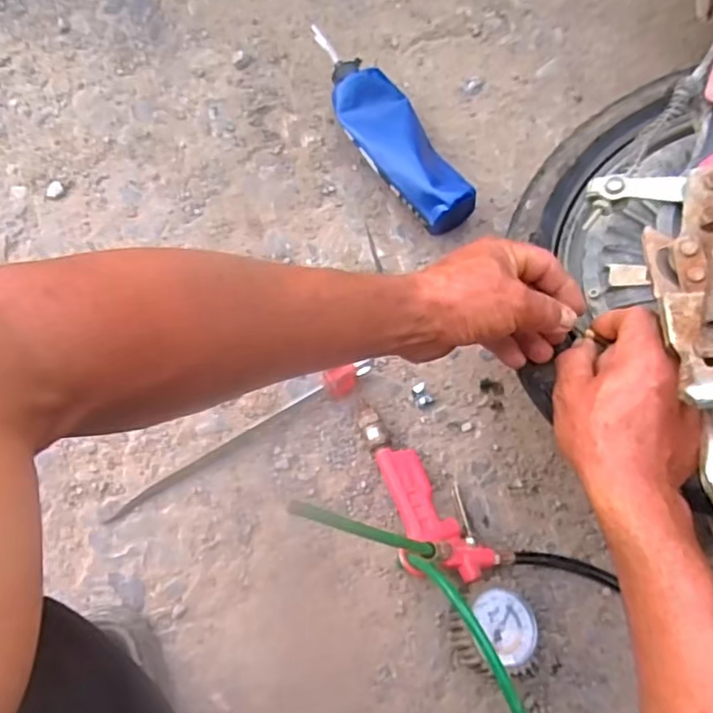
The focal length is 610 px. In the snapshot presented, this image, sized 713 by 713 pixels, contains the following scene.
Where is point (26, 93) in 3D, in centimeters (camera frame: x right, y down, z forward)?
(-36.0, -28.7, 67.0)

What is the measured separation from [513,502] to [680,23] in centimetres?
54.7

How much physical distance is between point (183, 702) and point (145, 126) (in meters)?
0.555

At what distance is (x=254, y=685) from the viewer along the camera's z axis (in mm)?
511

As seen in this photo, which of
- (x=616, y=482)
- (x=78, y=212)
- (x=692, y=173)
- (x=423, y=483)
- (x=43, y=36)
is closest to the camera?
(x=616, y=482)

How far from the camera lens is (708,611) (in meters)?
0.312

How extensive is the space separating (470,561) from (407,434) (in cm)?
12.3

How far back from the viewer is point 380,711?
1.650 feet

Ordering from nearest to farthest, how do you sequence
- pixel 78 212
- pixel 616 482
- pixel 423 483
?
pixel 616 482, pixel 423 483, pixel 78 212

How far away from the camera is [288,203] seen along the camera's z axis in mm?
625

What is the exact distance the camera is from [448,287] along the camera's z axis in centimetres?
37.7

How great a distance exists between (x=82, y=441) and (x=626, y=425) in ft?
1.513

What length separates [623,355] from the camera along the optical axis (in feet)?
1.270

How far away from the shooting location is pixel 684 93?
1.464 ft

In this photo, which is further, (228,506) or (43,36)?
(43,36)

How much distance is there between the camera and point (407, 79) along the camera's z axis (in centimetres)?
66.4

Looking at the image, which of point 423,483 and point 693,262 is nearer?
point 693,262

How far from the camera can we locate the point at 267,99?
2.150ft

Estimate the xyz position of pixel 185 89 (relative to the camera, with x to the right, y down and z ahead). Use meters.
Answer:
(-0.185, -0.289, 0.663)

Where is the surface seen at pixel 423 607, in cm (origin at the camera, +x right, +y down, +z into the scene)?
(5.7, 21.4, 52.5)

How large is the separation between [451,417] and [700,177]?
27.8 cm

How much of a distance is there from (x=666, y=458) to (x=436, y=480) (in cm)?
22.6

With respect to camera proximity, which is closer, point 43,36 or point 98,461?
point 98,461
